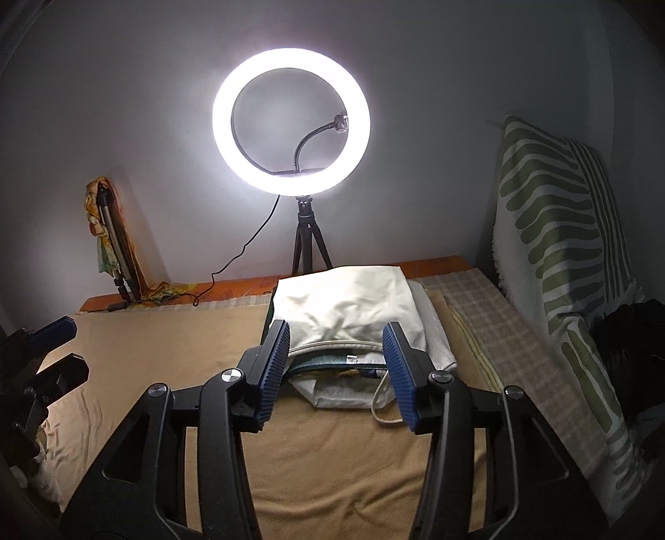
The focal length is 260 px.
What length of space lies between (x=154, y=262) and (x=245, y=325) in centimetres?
32.4

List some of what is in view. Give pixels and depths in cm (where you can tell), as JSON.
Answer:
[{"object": "checked mat", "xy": [478, 299], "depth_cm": 49.9}, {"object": "green-striped pillow", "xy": [557, 233]}]

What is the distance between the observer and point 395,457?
0.245 m

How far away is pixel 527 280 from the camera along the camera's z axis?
476 mm

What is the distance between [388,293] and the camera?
1.331 ft

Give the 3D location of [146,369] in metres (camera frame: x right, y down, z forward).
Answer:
(-0.349, 0.200, 0.353)

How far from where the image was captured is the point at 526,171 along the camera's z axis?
444 millimetres

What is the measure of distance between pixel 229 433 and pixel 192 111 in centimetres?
53.9

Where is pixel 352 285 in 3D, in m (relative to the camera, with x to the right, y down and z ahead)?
(0.031, 0.039, 0.421)

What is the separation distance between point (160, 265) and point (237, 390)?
631 mm

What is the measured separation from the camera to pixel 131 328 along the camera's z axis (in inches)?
17.19

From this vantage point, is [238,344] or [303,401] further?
[238,344]

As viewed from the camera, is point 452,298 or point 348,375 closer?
point 348,375

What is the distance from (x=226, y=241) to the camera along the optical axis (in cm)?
54.8

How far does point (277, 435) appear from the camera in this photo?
0.916ft

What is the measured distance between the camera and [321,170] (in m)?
0.408

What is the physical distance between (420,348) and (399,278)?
131 mm

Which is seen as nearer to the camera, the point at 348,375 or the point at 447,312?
the point at 348,375
